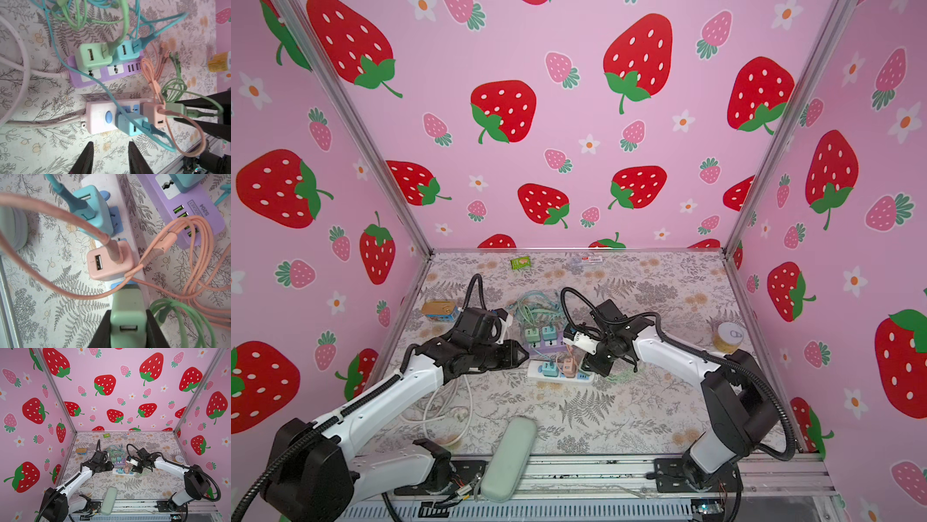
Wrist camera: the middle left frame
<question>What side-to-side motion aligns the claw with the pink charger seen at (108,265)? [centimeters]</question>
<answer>Left: 1.6 cm.</answer>
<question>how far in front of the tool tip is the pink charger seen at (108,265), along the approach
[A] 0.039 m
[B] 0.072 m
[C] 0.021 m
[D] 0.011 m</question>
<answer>C</answer>
